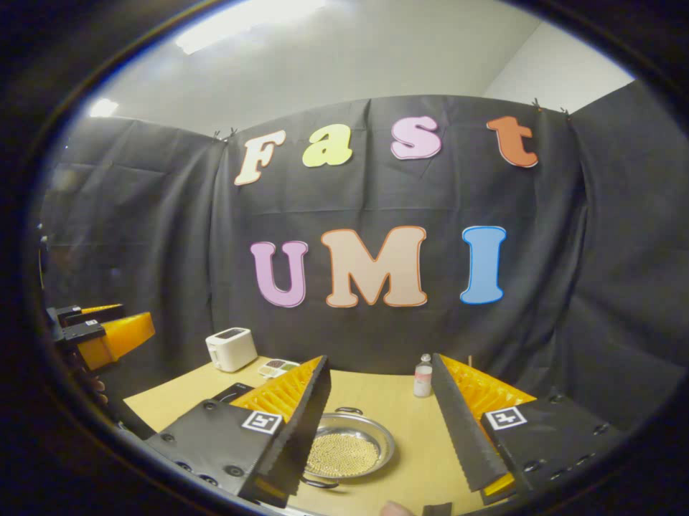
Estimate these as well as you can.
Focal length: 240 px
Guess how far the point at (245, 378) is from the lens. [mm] about 739 mm
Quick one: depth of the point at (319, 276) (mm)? about 842 mm
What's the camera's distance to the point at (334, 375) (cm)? about 80.0 cm
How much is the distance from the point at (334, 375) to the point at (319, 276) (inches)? about 17.8 in
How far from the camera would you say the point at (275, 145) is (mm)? about 846 mm
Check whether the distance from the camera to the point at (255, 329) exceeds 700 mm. yes
